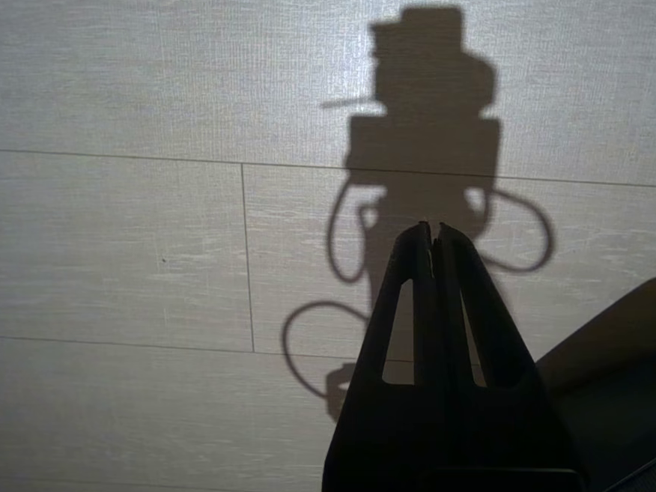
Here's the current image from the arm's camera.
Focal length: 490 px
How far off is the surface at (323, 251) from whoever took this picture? ~46.4 centimetres
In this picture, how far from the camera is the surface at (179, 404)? ~55.2 centimetres
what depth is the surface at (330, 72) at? ~40.9 centimetres
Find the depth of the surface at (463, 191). ~42.6 centimetres
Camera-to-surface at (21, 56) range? ~44.2 centimetres
